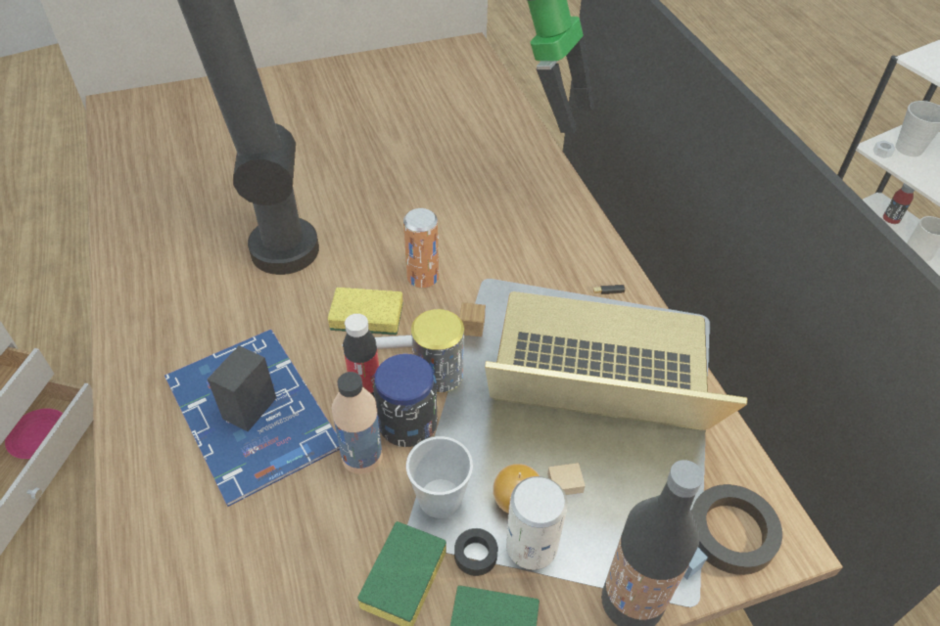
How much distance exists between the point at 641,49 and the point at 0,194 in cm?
230.7

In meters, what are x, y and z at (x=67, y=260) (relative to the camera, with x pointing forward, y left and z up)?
(2.562, 1.312, 0.171)

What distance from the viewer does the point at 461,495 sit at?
39.05 inches

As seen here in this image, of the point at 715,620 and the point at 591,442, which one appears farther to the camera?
the point at 715,620

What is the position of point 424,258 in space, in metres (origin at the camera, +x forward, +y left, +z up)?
(1.246, 0.072, 0.086)

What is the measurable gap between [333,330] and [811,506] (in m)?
0.949

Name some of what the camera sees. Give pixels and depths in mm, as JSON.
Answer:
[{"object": "plug", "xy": [610, 290], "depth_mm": 1290}, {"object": "box", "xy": [242, 387], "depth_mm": 1044}]

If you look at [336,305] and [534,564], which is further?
[336,305]

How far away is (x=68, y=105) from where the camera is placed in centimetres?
314.3

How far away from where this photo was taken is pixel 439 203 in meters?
1.443

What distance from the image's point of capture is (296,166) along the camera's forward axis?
4.954 feet

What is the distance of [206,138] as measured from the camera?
5.138ft

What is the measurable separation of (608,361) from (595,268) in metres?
0.213

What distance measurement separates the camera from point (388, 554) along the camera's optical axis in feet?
3.150

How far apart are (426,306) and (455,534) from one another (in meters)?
0.399

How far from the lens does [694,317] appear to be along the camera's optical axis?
1.248 m

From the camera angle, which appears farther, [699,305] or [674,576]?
[699,305]

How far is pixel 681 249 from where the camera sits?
1716 millimetres
